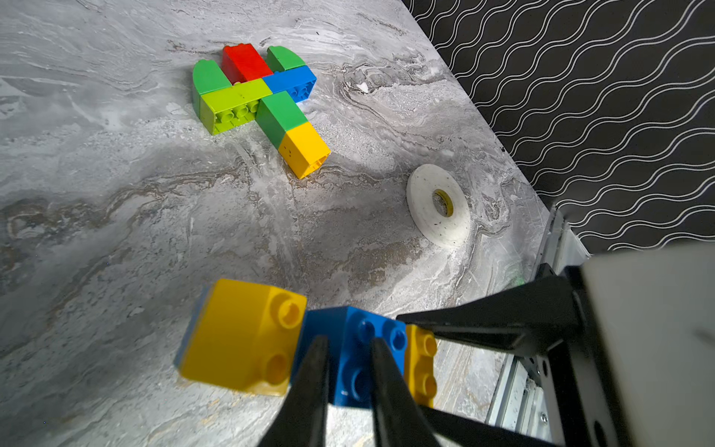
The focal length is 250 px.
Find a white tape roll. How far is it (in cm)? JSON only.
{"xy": [439, 205], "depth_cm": 36.9}
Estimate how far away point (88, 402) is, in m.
0.15
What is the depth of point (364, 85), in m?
0.39
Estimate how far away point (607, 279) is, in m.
0.10
